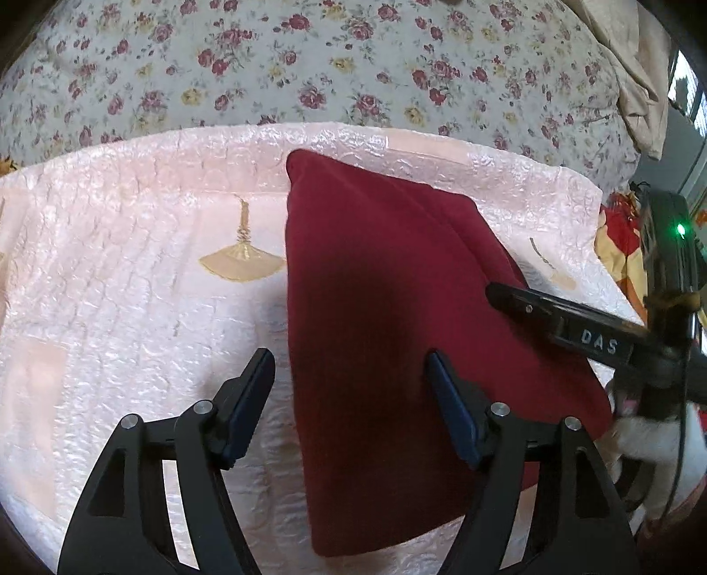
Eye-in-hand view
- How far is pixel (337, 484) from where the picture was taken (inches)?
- ~3.4 inches
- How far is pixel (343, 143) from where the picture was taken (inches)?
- ~9.3 inches
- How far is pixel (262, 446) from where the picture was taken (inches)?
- ~4.7 inches
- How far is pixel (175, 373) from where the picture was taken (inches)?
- ~5.3 inches
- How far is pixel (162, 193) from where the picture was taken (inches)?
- ~8.6 inches
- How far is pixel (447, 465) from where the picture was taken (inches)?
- ~3.6 inches
